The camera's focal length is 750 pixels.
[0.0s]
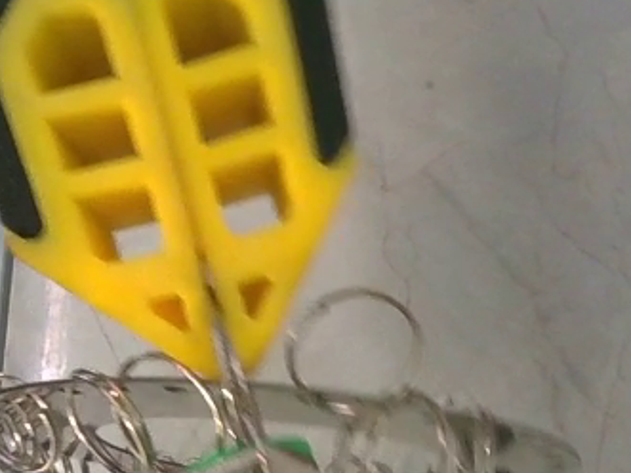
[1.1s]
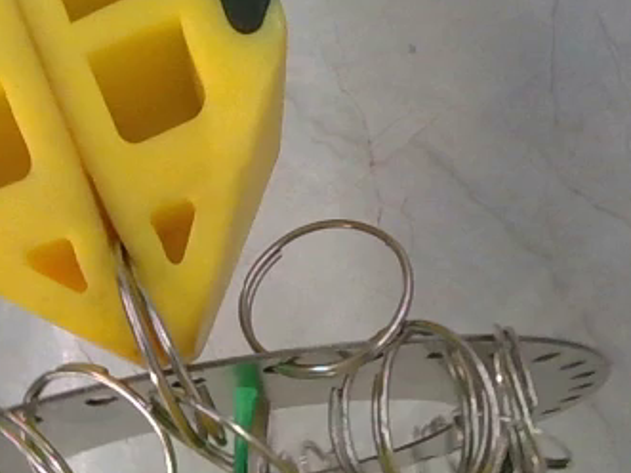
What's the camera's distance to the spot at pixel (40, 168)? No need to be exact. Roughly 7 cm
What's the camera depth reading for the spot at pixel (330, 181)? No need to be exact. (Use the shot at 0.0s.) Roughly 11 cm
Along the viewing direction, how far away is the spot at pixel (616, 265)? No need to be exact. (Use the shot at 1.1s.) Roughly 25 cm
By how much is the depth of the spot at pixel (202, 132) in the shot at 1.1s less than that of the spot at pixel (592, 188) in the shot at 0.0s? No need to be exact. 23 cm
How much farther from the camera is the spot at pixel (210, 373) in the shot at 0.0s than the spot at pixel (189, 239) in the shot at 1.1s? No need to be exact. 3 cm
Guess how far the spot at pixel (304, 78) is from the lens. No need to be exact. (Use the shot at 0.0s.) Roughly 10 cm
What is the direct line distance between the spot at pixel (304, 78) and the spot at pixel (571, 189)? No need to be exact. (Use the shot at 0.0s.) Roughly 23 cm
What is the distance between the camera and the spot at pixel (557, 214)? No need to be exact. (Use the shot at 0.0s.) Roughly 30 cm
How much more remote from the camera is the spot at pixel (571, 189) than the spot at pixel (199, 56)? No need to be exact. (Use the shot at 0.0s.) Roughly 20 cm
